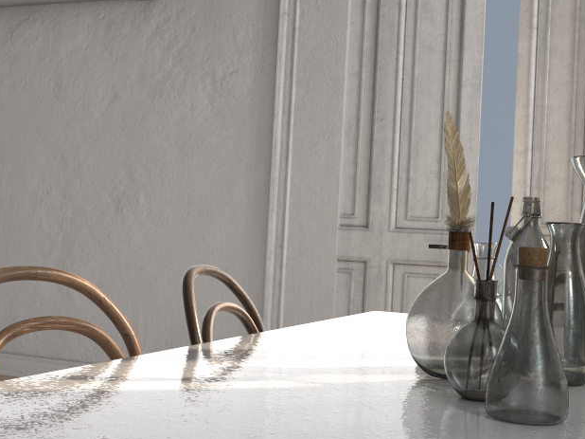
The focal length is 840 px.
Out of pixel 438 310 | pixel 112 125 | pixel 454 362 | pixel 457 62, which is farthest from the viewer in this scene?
pixel 112 125

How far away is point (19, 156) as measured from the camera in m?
5.71

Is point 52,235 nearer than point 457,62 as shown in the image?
No

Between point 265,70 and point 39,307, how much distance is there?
2.17 metres

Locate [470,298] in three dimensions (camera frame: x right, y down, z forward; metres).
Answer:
(0.27, 0.12, 1.28)

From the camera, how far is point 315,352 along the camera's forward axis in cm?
156

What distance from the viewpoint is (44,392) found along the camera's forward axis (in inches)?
42.2

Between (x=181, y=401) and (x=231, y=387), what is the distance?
0.41ft

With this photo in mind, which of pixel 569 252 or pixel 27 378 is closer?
pixel 27 378

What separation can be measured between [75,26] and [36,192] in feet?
3.69

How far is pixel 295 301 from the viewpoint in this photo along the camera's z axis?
4.86 metres

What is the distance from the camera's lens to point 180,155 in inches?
205

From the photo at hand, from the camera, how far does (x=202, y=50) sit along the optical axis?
5.18 metres

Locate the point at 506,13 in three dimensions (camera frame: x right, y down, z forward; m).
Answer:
(11.05, -10.59, 42.62)

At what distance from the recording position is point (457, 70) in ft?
15.0

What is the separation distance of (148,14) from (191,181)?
1.12 metres

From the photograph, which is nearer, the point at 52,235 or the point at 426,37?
the point at 426,37

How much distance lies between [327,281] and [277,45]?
140cm

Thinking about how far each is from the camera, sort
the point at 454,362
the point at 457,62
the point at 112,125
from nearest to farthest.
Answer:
the point at 454,362, the point at 457,62, the point at 112,125

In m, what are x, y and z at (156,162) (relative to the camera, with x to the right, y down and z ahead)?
(-0.84, -0.35, 5.28)

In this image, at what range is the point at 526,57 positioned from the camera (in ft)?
15.6

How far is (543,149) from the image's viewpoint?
4668 millimetres

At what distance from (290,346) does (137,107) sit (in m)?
3.97
